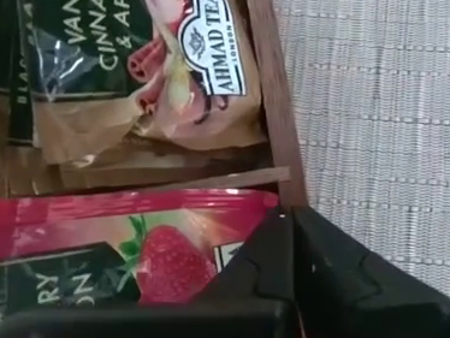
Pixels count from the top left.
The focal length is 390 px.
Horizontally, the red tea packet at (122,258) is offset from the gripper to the left.
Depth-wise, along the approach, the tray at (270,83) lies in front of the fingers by 1 cm.
